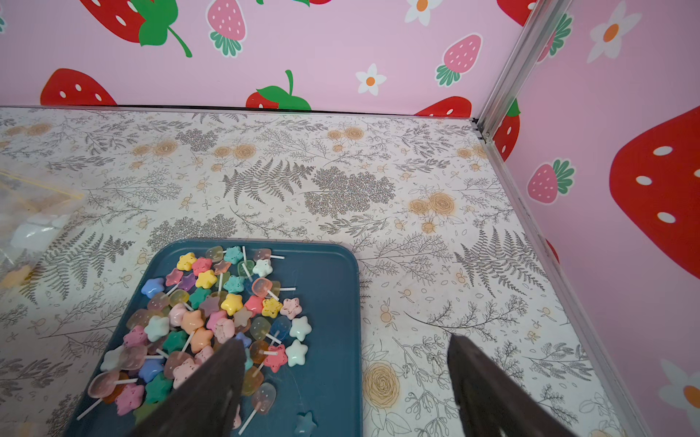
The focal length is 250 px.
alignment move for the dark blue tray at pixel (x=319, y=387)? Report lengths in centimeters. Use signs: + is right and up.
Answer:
(-2.9, -17.9)
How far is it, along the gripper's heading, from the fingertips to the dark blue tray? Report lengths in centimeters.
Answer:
9.1
